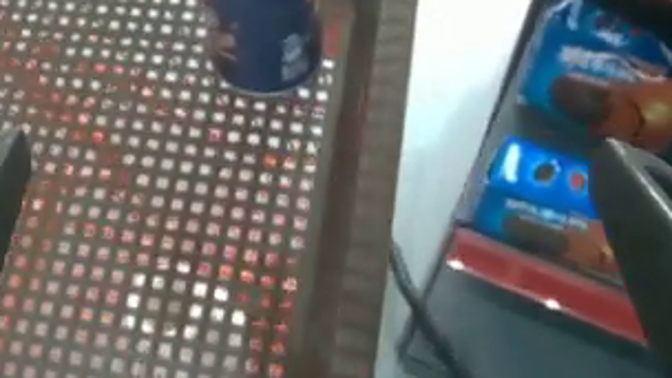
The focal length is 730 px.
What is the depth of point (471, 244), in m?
0.652
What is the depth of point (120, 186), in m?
0.385
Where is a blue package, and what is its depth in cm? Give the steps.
Location: (617, 85)
Edge pixels: (588, 132), (638, 29)
Size in pixels = √((638 − 588)² + (132 − 29)²) = 114 px
True size ≈ 10.1 cm
Depth = focal length × true size ÷ size in pixels = 730 × 10.1 ÷ 114 = 64.7 cm
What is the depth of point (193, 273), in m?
0.361
